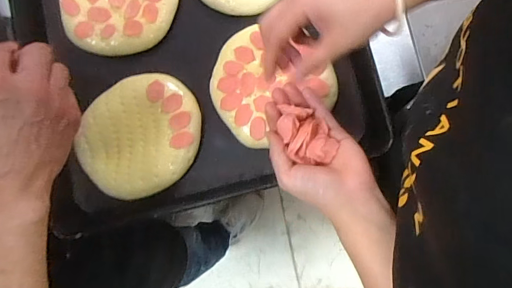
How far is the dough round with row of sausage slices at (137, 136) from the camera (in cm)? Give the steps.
Opposite edges: (74, 137), (200, 137)
True span ≈ 15.3 cm
Apparent span = 200 − 74 = 126 px
Focal length ≈ 380 px
Depth = focal length × true span / apparent span = 380 × 15.3 / 126 = 46.1 cm
